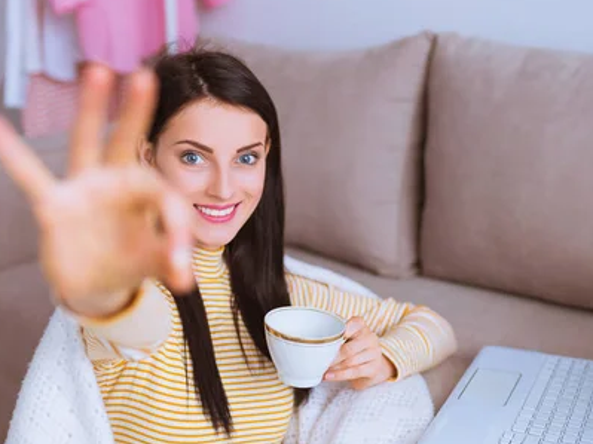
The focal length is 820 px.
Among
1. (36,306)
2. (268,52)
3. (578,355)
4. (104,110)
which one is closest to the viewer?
(104,110)

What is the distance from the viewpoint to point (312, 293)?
1.03m

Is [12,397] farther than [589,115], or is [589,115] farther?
[12,397]

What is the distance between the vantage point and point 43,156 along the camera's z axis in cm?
168

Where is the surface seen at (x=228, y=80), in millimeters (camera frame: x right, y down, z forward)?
(-69, -143, 833)

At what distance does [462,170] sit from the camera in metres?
1.41

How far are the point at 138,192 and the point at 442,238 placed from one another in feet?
3.64

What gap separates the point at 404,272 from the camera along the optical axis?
1540 millimetres

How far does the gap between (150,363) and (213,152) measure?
0.24 m

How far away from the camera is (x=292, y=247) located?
1.67m

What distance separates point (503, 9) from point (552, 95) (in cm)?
39

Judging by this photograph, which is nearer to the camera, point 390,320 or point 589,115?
point 390,320

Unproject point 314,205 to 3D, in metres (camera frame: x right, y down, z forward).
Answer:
(0.03, -0.03, 1.56)

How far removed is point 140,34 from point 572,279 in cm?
127

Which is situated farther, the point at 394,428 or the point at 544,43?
the point at 544,43

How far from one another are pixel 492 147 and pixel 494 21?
0.42 m

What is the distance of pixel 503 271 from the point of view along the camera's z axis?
1.40m

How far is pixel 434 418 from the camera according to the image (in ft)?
3.10

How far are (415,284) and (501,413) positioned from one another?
0.57 meters

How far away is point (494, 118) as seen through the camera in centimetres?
138

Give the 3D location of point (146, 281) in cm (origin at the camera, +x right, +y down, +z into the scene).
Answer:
(-9, 4, 50)

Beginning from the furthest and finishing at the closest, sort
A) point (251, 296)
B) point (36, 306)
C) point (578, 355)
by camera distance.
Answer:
point (36, 306) → point (578, 355) → point (251, 296)

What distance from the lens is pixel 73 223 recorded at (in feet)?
1.30
